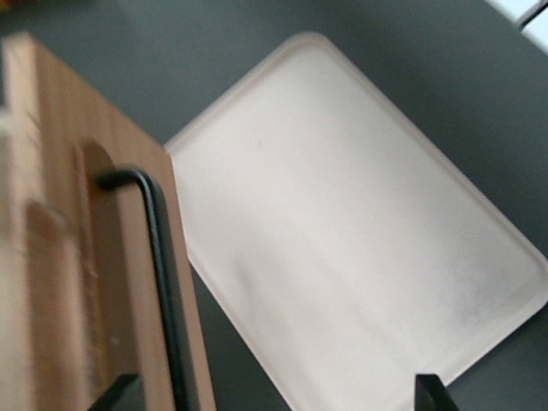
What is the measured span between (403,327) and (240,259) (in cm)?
18.1

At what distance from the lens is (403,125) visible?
18.73 inches

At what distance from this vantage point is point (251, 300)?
1.556 ft

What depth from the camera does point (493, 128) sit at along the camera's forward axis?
448 mm

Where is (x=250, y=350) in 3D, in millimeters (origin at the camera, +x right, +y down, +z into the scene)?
(-23, 148, 462)

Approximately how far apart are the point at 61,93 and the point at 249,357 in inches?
12.78

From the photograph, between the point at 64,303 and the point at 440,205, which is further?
the point at 440,205

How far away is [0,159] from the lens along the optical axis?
26.9 centimetres

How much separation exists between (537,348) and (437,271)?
0.357 ft

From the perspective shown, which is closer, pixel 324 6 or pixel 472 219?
pixel 472 219

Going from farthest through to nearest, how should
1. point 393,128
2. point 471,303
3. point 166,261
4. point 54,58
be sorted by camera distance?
1. point 393,128
2. point 471,303
3. point 54,58
4. point 166,261

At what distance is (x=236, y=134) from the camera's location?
0.53 metres

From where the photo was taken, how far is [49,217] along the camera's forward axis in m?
0.19

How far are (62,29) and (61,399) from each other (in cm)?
62.0

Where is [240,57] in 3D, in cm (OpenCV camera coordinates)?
(-4.0, -17.6, 55.7)

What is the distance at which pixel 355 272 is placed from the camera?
1.477 feet

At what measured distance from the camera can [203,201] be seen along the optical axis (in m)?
0.52

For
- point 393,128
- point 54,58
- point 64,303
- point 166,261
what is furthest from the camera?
point 393,128

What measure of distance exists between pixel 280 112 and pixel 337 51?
94 millimetres

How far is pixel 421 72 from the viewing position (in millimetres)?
486

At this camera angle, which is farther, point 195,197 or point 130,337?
point 195,197

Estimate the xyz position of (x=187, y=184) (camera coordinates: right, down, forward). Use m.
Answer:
(-0.098, -0.024, 0.533)

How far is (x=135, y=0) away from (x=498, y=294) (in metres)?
0.57
